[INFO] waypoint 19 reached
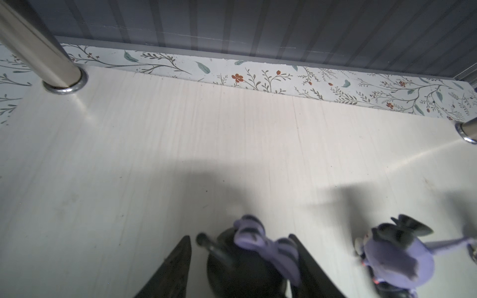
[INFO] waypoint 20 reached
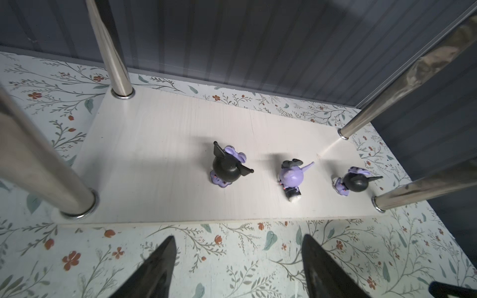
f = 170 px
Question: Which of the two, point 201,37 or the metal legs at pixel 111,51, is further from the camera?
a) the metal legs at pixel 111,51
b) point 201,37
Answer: b

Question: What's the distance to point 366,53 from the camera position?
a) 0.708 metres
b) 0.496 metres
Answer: b

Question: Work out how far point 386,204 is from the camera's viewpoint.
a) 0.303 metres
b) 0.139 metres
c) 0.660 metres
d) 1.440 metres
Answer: a

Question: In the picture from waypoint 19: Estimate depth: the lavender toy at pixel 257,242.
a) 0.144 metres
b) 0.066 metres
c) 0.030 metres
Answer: b

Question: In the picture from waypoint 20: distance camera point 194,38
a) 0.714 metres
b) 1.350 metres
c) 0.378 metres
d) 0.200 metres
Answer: c

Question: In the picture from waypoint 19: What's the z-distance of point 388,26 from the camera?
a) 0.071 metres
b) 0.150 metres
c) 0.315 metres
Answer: c

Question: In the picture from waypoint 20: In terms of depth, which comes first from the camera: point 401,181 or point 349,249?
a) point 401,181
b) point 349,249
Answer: b

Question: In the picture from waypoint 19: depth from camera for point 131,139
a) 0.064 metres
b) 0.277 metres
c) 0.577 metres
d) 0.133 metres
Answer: d

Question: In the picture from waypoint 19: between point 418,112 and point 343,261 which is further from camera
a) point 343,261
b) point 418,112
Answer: b

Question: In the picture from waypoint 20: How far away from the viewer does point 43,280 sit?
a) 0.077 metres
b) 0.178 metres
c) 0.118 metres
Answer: b

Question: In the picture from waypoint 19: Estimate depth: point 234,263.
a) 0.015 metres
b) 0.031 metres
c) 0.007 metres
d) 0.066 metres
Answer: d

